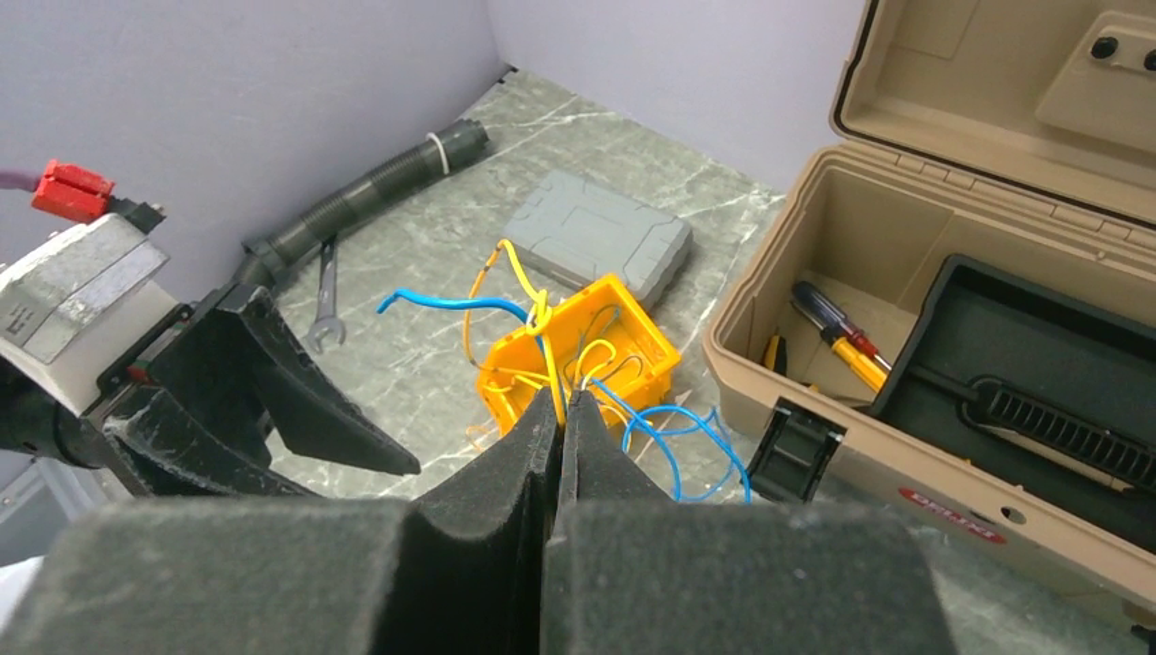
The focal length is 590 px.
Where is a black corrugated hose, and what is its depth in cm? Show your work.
Location: (451, 149)
Opposite edges: (235, 279), (482, 126)
Size in pixels = sqrt((482 - 235)^2 + (279 - 126)^2) = 291 px
Real size ≈ 36.2 cm
Depth = focal length * real size / size in pixels = 590 * 36.2 / 291 = 73.4 cm
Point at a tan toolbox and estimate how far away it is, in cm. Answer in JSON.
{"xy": [989, 167], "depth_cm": 46.1}
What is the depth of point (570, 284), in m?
0.68
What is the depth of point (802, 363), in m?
0.60
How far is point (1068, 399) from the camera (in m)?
0.49
